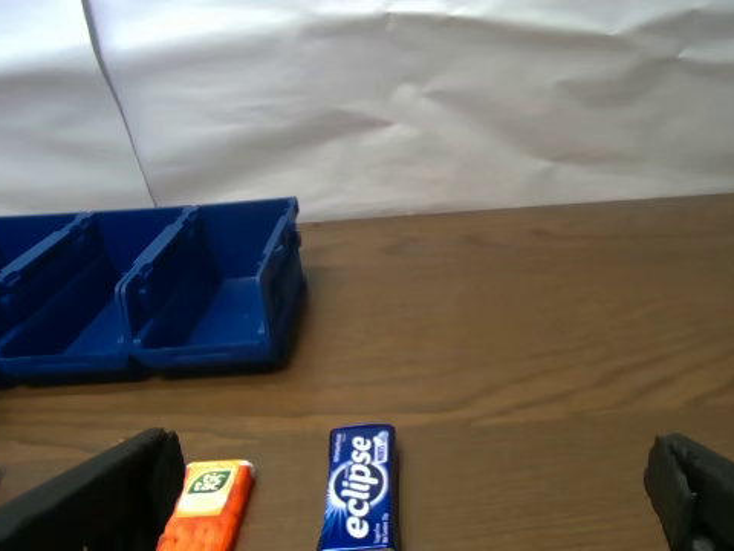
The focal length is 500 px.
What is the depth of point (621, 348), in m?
0.383
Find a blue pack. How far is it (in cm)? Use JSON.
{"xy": [363, 481], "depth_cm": 26.4}
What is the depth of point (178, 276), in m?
0.412
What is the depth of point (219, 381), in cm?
37.4
